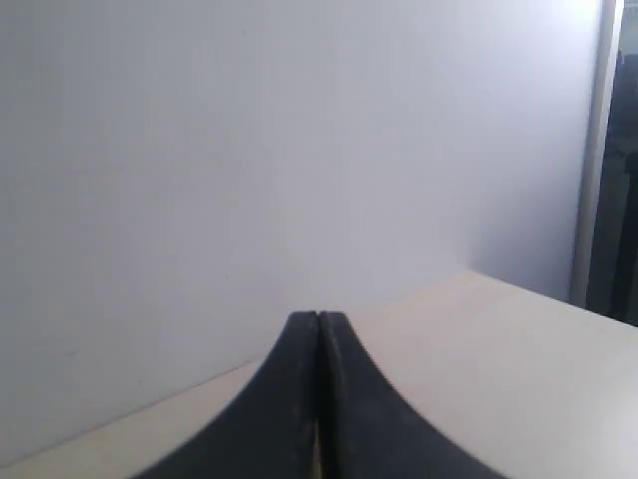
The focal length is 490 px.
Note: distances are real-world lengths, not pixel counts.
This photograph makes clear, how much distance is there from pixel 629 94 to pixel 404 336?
1074 millimetres

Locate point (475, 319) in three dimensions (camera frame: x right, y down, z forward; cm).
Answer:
(30.9, 20.1, 96.6)

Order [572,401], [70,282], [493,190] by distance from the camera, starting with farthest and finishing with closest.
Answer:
[493,190]
[572,401]
[70,282]

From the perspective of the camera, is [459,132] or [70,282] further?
[459,132]

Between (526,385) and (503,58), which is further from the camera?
(503,58)

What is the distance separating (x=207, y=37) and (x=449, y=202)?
628 millimetres

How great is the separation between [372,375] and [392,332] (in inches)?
34.33

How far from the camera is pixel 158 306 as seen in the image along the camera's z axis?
2.340ft

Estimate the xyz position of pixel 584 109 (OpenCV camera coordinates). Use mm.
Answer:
(713, -288, 1322)

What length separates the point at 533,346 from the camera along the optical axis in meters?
0.866

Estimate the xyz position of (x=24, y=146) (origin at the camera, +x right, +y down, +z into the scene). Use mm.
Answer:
(-335, -81, 567)

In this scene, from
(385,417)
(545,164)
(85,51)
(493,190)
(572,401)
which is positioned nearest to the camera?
(385,417)

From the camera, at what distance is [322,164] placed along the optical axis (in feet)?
2.727

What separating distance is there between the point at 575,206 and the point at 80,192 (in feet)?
4.345

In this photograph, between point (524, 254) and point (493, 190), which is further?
point (524, 254)

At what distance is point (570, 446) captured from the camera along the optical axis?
0.639 metres

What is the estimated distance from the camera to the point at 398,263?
3.331ft

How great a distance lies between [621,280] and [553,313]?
87.6 cm

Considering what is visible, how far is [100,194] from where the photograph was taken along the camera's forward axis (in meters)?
0.629

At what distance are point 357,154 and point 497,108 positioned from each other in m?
0.413

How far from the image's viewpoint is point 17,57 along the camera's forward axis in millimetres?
543

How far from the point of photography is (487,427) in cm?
67.8

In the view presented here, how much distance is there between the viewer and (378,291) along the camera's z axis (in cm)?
99.9
